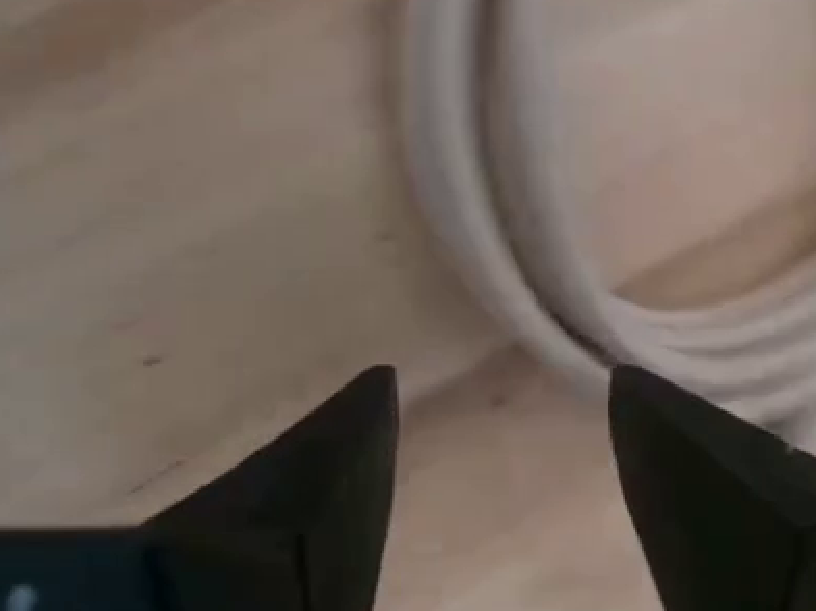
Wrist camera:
Q: how far left right up down to get on the coil at <690, 319>
Give it in inches.
A: Right 1.6 in; up 0.0 in.
Q: How far is it, along the gripper's heading, from the fingertips to the coil at <690, 319>? Give it in inches.
A: About 1.3 in.
